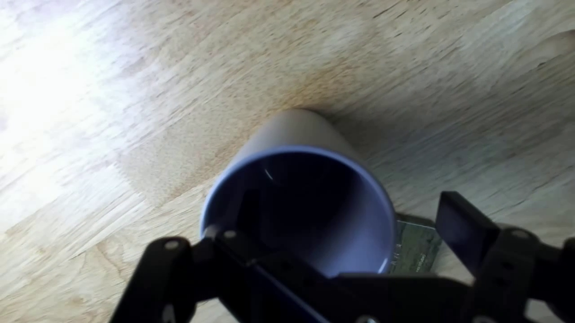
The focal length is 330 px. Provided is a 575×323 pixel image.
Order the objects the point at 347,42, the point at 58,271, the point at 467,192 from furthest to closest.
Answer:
the point at 58,271 → the point at 467,192 → the point at 347,42

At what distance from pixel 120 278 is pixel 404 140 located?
279 millimetres

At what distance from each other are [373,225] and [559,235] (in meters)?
0.23

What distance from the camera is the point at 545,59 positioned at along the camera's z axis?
235mm

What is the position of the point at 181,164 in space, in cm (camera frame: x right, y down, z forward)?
(-8.7, 0.1, 26.6)

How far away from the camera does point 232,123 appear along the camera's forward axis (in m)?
0.25

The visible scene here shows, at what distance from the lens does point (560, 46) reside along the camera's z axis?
232 mm

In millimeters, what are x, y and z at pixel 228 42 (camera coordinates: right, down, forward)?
(-43, -86, 235)

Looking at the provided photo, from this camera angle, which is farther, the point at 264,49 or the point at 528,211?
the point at 528,211

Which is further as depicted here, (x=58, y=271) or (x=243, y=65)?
(x=58, y=271)

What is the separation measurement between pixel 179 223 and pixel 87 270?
0.10 m

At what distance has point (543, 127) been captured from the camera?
25.0cm

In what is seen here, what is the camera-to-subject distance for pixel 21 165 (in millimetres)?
270

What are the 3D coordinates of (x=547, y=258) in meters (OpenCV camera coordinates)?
(0.087, 0.032, 0.112)

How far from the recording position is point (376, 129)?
0.25m

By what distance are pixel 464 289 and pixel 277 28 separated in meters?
0.20

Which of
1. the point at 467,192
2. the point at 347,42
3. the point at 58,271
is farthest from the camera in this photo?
the point at 58,271

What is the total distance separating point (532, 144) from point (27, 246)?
0.43 meters

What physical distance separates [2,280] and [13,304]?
0.03 m

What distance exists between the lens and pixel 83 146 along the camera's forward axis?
263 millimetres

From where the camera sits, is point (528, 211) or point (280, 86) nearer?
point (280, 86)

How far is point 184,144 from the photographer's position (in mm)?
261

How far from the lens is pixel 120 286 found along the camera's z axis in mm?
307
